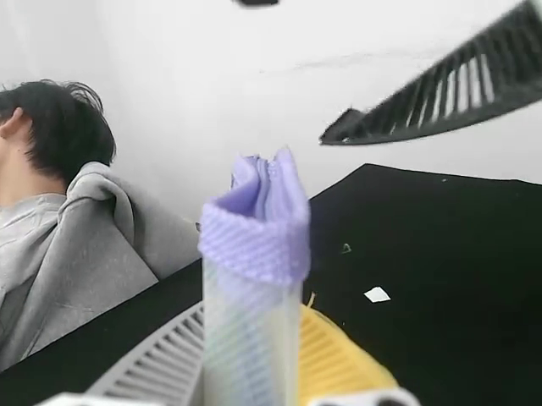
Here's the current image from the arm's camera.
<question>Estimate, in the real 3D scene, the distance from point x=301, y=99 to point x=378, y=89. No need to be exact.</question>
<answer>I'd say 20 cm.</answer>
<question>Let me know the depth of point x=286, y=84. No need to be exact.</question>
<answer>Looks like 91 cm.</answer>
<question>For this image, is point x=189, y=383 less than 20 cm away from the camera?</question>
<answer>Yes</answer>
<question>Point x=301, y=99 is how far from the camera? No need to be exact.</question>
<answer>Its depth is about 90 cm.</answer>
